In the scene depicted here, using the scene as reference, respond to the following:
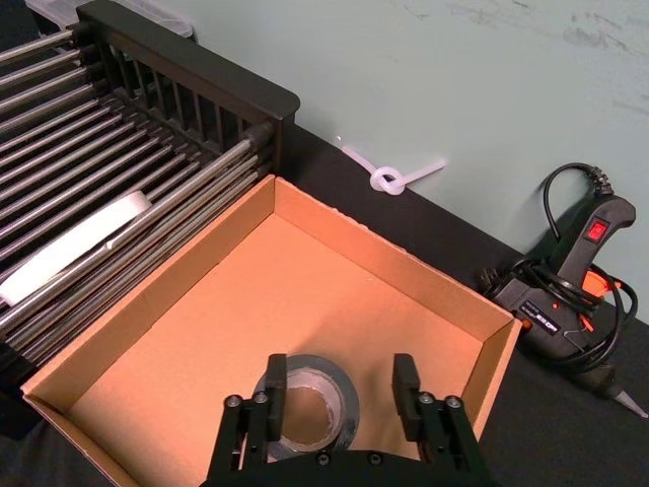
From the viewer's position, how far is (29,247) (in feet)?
0.906

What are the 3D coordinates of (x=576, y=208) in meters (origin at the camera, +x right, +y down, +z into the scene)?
(0.177, -0.029, 0.281)

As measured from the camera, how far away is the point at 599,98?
0.768ft

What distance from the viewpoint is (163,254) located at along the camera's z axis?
0.244 metres

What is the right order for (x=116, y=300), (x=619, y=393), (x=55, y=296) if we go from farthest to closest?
1. (x=619, y=393)
2. (x=116, y=300)
3. (x=55, y=296)

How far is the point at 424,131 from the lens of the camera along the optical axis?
323mm

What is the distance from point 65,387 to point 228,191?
15.0cm

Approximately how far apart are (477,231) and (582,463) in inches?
7.15

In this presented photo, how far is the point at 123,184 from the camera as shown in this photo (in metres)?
0.320

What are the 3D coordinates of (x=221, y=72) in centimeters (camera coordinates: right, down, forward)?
(-7.8, -13.1, 29.3)

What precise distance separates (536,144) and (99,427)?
1.072ft

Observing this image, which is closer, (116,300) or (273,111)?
(116,300)

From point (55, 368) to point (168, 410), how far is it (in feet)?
0.212

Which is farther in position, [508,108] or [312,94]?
[312,94]

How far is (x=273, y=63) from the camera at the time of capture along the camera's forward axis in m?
0.381

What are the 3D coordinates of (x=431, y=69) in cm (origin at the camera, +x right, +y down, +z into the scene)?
(7.6, -13.1, 28.8)

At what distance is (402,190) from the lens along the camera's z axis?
0.359 metres

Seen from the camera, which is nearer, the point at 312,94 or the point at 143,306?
the point at 143,306

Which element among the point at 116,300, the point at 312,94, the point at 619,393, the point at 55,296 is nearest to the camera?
the point at 55,296

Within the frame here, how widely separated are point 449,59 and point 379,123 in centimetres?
8.4

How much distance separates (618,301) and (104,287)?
309 millimetres

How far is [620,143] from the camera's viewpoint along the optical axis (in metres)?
0.242

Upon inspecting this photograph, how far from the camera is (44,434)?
217 mm
